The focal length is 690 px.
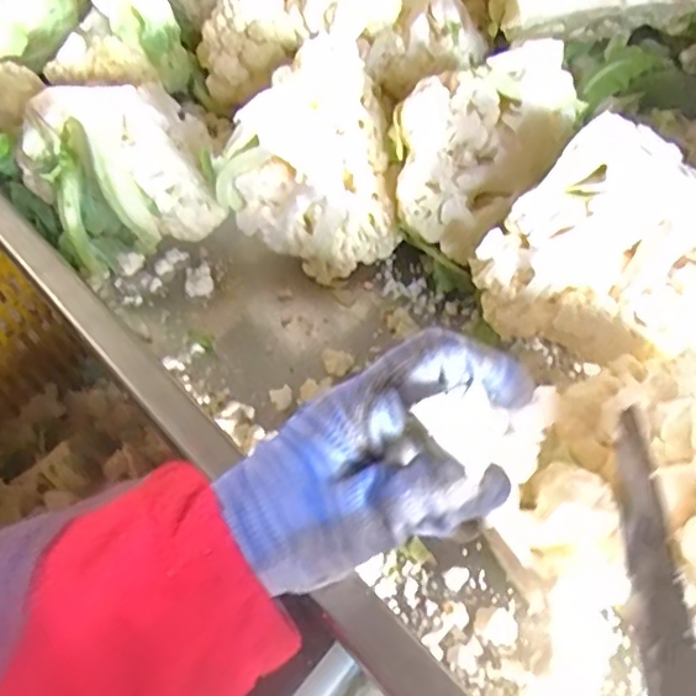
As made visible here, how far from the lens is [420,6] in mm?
484

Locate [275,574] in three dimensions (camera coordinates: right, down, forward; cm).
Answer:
(-2.5, 7.8, 23.8)

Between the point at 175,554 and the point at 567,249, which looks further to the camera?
the point at 567,249

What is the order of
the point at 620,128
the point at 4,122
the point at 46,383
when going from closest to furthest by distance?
the point at 620,128
the point at 4,122
the point at 46,383

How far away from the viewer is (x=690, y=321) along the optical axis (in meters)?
0.347

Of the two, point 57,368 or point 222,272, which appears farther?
point 57,368

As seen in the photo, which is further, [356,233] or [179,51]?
[179,51]

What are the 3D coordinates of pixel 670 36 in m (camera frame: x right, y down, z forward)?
(0.237, -0.229, 0.509)

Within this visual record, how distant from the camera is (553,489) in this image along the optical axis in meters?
0.278

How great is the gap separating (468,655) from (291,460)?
0.138 metres

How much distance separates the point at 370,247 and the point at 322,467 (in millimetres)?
207

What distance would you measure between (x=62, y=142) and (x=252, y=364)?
6.40 inches

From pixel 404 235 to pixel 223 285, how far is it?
11.7 cm

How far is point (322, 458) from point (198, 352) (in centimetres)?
18.4

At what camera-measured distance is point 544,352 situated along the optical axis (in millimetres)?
397

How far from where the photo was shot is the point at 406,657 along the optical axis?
0.878 feet

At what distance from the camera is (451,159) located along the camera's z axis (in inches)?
15.50

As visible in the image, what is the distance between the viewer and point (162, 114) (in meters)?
0.433

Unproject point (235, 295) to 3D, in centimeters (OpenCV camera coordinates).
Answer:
(-7.0, -3.3, 43.1)

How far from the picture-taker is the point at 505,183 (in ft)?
1.301

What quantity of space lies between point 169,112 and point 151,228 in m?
0.106

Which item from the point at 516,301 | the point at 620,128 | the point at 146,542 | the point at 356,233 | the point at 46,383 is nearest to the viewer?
the point at 146,542

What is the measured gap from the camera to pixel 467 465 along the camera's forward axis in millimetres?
232
